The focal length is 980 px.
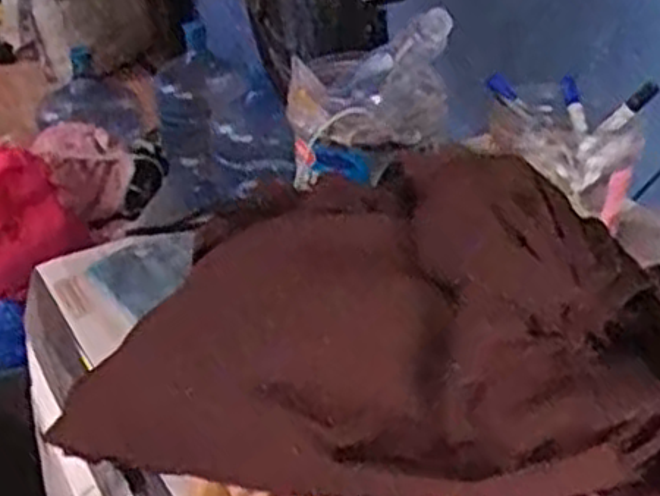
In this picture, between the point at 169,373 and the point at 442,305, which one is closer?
the point at 442,305

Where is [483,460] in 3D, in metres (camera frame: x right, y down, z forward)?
(0.092, 0.127, 0.588)

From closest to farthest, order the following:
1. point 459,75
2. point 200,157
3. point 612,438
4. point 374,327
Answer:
point 612,438 → point 374,327 → point 459,75 → point 200,157

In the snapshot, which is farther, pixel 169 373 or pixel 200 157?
pixel 200 157

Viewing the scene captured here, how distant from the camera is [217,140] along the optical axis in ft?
8.19

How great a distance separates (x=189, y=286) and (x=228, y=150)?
5.939ft

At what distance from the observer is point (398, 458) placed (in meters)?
0.59

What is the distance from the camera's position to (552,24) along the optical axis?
1594 mm

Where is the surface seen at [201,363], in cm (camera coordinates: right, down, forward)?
(-9.0, 8.1, 68.7)

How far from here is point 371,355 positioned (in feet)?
2.03

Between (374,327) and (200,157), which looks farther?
(200,157)

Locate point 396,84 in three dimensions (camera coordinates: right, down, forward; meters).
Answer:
(0.060, -0.146, 0.874)

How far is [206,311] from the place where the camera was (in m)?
0.71

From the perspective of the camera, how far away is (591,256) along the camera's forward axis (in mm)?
687

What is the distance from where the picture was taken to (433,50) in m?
0.90

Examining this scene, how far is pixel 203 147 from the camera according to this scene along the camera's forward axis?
2.54 metres

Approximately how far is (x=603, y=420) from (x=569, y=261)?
0.12 metres

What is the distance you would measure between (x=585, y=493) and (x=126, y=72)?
2453 mm

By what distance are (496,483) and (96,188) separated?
135.8 centimetres

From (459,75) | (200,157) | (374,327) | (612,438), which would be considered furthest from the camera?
(200,157)

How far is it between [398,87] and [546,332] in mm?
331

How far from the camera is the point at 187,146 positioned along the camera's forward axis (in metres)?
2.55

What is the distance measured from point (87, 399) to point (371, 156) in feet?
1.04
